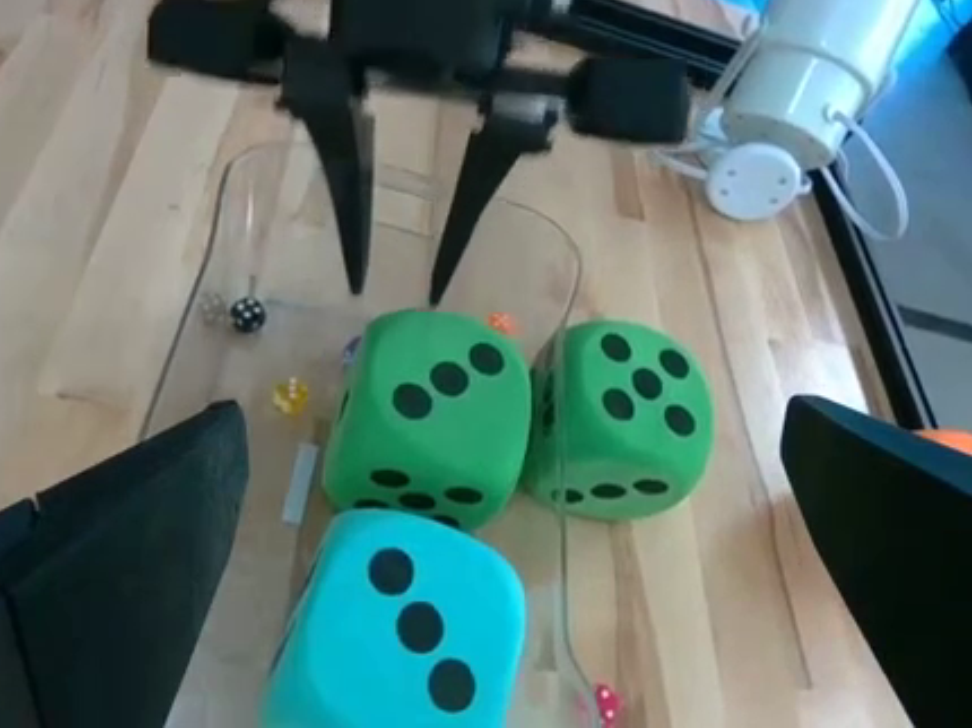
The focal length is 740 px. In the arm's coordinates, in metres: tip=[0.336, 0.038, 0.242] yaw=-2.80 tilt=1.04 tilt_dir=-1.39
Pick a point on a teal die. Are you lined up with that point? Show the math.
Teal die: pixel (403, 616)
Where the gripper would land if it went straight down: (358, 688)
Gap right in the image: about 0.014 m
Gap up in the image: about 0.024 m
Image right, in the arm's axes = (cos(yaw), sin(yaw)) = (cos(-2.80), sin(-2.80)) = (-0.942, -0.335)
Image up, in the arm's axes = (-sin(yaw), cos(yaw)) = (0.335, -0.942)
Move = gap right * image right + gap up * image up = 0.014 * (-0.942, -0.335) + 0.024 * (0.335, -0.942) = (-0.005, -0.027) m
Target = tip + move = (0.336, 0.038) + (-0.005, -0.027) = (0.331, 0.011) m
Length of the move = sqrt((-0.005)^2 + (-0.027)^2) = 0.027 m
Lined up (within 0.02 m)? 0.027 >= 0.02, so no
